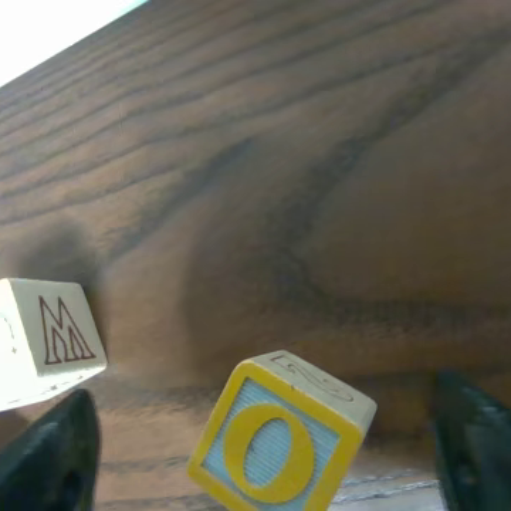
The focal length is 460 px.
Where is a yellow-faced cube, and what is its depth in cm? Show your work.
Pixel: (290, 419)
Edges: (214, 408), (344, 473)
Apparent size = √((344 - 214)² + (473 - 408)²) = 145 px
Real size ≈ 2.9 cm
Depth = focal length × real size / apparent size = 460 × 2.9 / 145 = 9.2 cm
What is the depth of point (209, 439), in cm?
9.8
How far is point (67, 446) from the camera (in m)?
0.073
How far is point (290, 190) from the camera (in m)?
0.132
